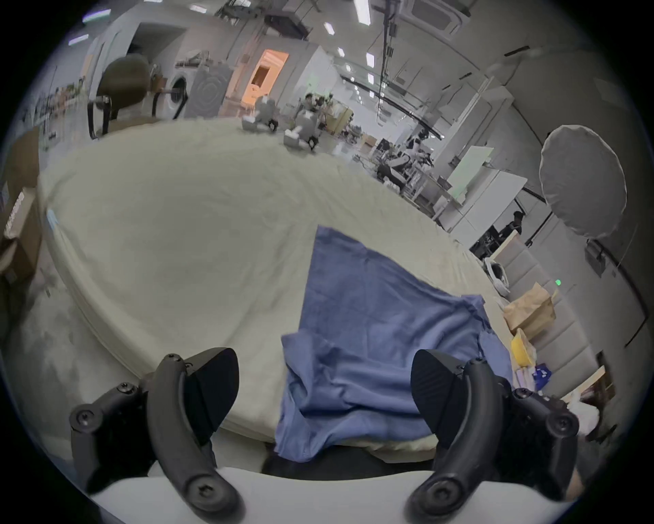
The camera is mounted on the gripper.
camera-nearest of point (272, 209) and point (468, 126) = point (272, 209)
nearer item, point (439, 160) vs point (207, 228) = point (207, 228)
depth reading for point (362, 162) (millimeters) = 4401
d(point (468, 126), point (362, 162)) (millimeters) = 3662
point (175, 153) depth estimate (millimeters) = 309
